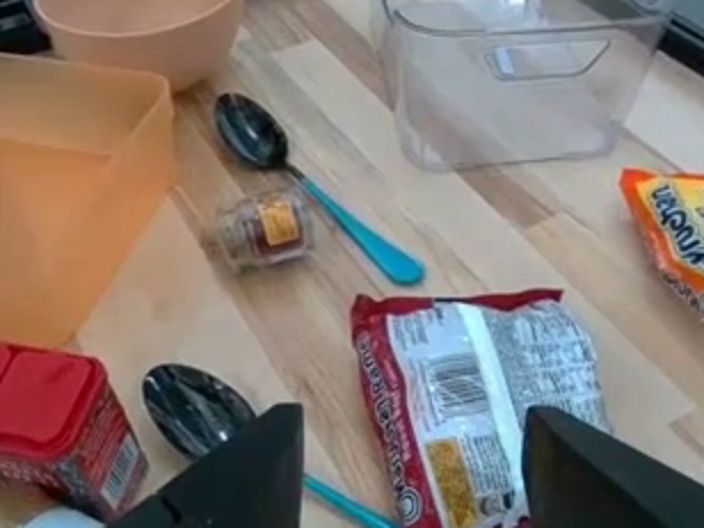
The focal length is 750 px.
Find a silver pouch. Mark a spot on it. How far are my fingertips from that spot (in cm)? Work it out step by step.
Where the fingertips would meet: pixel (416, 435), depth ≈ 10.9 cm
Silver pouch: pixel (472, 382), depth ≈ 33.8 cm
Forward = object depth - fingertip depth = 33.8 - 10.9 = 22.9 cm
Right of the fingertips ≈ 4.7 cm
Down from the fingertips ≈ 1.5 cm
Distance = √(forward² + right² + down²) = √(22.9² + 4.7² + 1.5²) = 23.4 cm
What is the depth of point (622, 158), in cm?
50.8
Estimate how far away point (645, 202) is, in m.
0.439
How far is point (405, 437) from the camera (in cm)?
33.1
